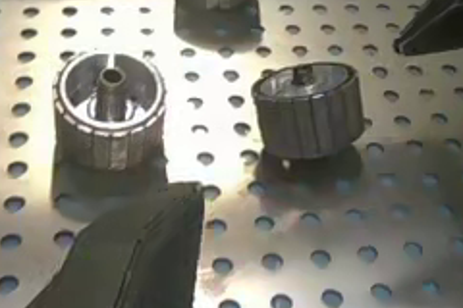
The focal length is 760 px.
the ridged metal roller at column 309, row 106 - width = 3 cm.
